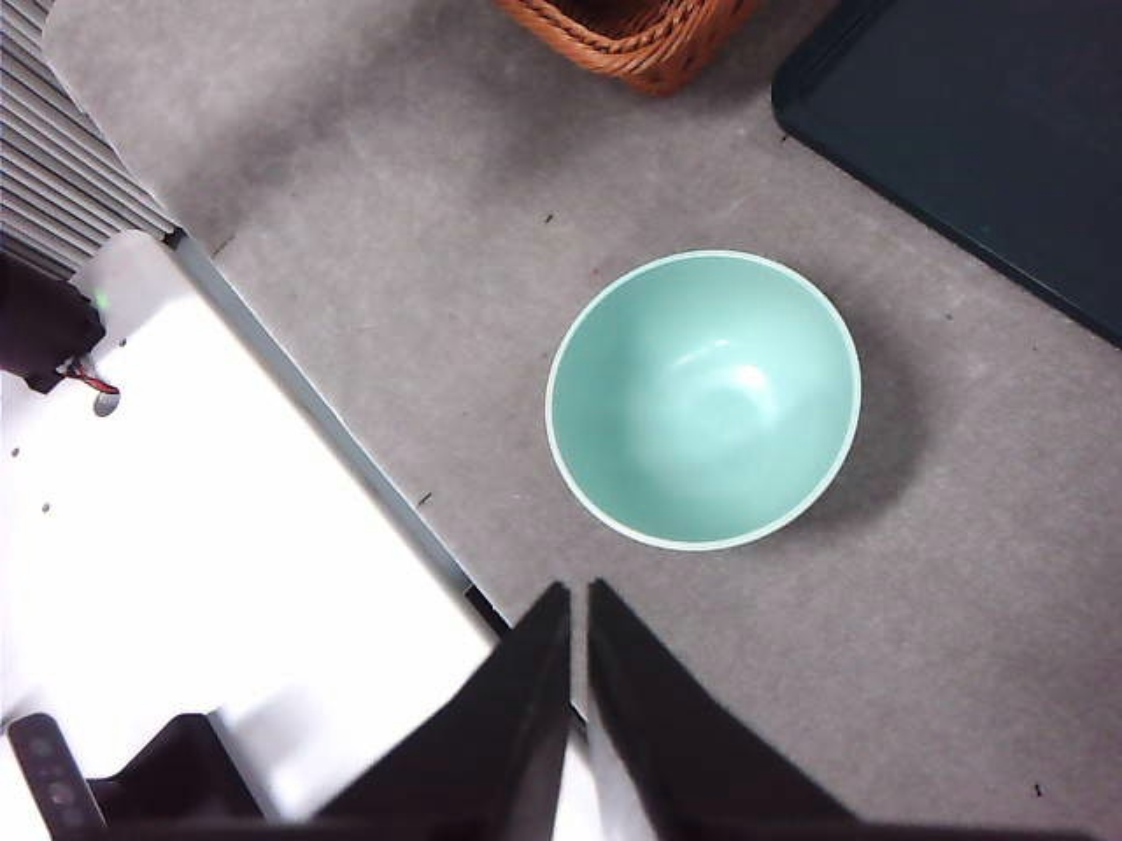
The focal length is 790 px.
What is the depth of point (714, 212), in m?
0.383
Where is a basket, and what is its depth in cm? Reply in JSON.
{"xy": [653, 44], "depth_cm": 34.9}
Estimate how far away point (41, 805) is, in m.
0.328
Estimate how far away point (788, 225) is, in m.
0.369
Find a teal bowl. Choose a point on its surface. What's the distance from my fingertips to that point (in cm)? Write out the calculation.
Where the fingertips would meet: pixel (581, 607), depth ≈ 12.3 cm
Teal bowl: pixel (703, 393), depth ≈ 35.6 cm
Forward = object depth - fingertip depth = 35.6 - 12.3 = 23.3 cm
Right of the fingertips ≈ 5.7 cm
Down from the fingertips ≈ -4.1 cm
Straight-line distance = sqrt(forward^2 + right^2 + down^2) = sqrt(23.3^2 + 5.7^2 + (-4.1)^2) = 24.3 cm
